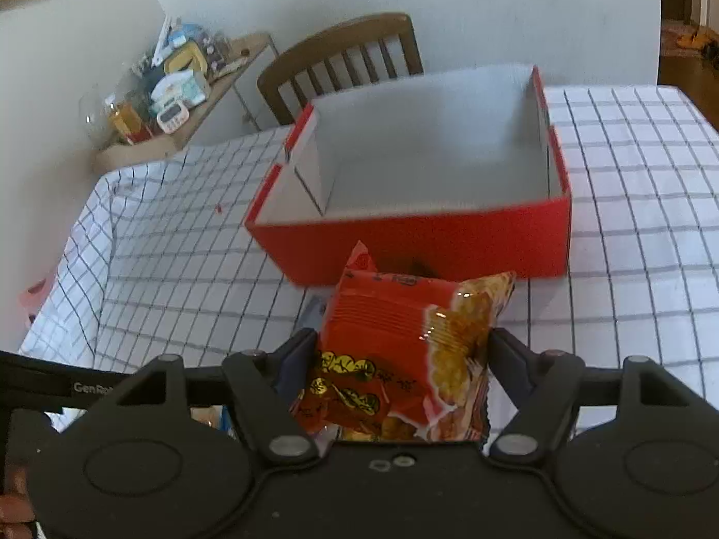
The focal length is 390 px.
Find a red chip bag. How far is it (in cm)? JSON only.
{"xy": [408, 348], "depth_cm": 11.1}
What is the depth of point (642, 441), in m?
0.051
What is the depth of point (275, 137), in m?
0.642
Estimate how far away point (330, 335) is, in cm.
11.9
